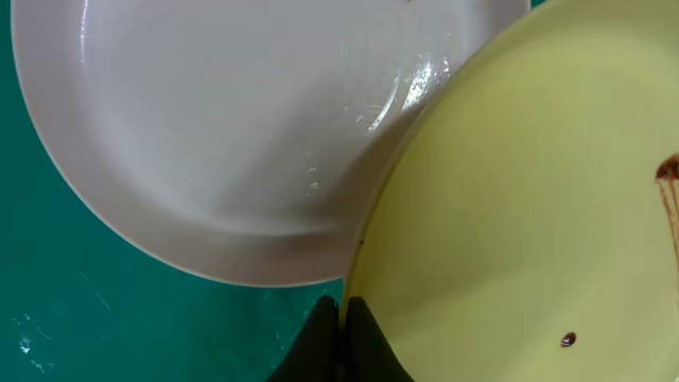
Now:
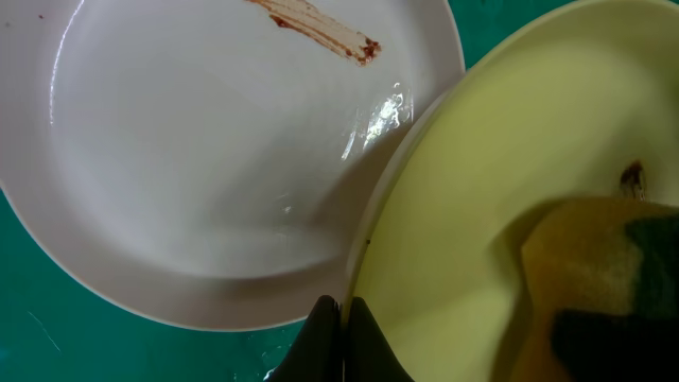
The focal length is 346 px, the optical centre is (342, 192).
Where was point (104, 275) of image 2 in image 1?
[145, 231]
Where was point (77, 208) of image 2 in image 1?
[116, 164]
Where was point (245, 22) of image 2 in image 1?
out of view
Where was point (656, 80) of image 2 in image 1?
out of view
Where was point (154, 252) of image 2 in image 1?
[192, 208]
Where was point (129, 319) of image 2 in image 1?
[171, 277]
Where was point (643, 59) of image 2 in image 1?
out of view
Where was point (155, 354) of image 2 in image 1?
[198, 311]
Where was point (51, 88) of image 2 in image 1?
[83, 40]
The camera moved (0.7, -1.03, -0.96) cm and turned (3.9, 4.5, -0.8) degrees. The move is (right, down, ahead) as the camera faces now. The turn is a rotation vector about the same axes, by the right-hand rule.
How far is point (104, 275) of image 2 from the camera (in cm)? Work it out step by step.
Match in image 1: (145, 231)
Lens distortion: small
Corrected for the turn = (145, 231) rotated by (-3.9, -4.5, 0.8) degrees = (104, 255)
Shift in y = 255 - 275 = -20 px
Pixels from centre = 255 - 192 = 63 px
Depth = (focal length * move down - pixels from centre * move ahead) / shift = (346 * (-1.03) - 63 * (-0.96)) / (-20) = (-356.38 - (-60.48)) / (-20) = -295.9 / (-20) = 14.8 cm
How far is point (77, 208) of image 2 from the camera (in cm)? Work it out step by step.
Match in image 1: (116, 164)
Lens distortion: small
Corrected for the turn = (116, 164) rotated by (-3.9, -4.5, 0.8) degrees = (76, 183)
Shift in y = 183 - 208 = -25 px
Pixels from centre = 183 - 192 = -9 px
Depth = (focal length * move down - pixels from centre * move ahead) / shift = (346 * (-1.03) - (-9) * (-0.96)) / (-25) = (-356.38 - 8.64) / (-25) = -365.02 / (-25) = 14.6 cm
